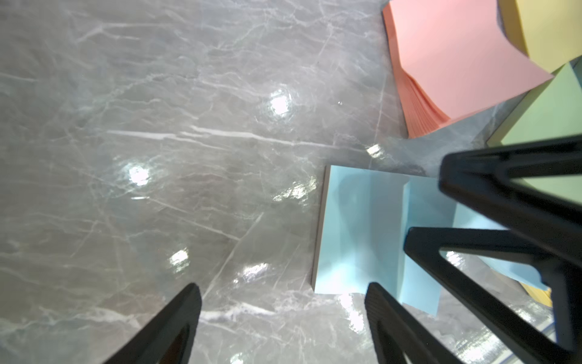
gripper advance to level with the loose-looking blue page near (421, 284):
0.8 inches
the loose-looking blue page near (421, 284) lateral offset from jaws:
3.3 inches right
